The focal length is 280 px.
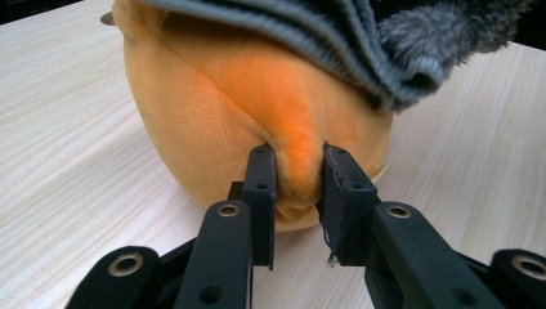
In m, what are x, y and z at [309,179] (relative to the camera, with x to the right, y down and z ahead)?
(0.011, 0.008, 0.085)

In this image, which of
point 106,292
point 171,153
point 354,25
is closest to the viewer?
point 106,292

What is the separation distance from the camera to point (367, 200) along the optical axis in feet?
0.22

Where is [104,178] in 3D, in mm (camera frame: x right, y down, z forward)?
(-113, 16, 186)

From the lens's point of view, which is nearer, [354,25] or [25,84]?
[354,25]

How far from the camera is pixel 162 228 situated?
0.536ft

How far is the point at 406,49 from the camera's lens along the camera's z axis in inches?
4.46

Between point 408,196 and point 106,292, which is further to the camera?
point 408,196

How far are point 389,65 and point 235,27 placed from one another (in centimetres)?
6.6

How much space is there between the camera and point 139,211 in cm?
17.0

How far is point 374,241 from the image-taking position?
0.215ft

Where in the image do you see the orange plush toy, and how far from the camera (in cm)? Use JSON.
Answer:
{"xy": [233, 108], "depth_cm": 11.0}

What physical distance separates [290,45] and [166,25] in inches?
1.95

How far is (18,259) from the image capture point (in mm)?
150

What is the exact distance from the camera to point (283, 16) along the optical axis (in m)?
0.11

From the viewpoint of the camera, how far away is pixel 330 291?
143mm

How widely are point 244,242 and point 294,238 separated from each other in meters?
0.11

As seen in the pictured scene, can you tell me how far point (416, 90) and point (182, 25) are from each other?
4.03 inches
